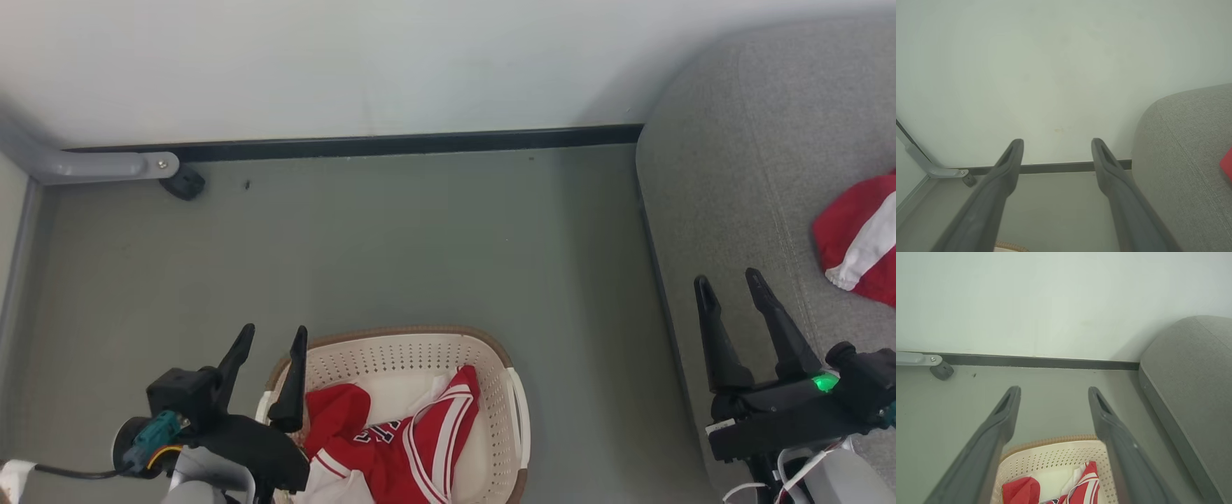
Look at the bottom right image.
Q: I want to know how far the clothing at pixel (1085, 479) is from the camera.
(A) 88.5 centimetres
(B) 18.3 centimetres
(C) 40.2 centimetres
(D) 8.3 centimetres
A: C
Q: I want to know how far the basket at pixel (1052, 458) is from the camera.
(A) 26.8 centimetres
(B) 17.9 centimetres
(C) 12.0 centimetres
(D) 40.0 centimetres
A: D
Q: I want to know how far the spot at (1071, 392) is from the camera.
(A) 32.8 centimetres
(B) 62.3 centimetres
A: B
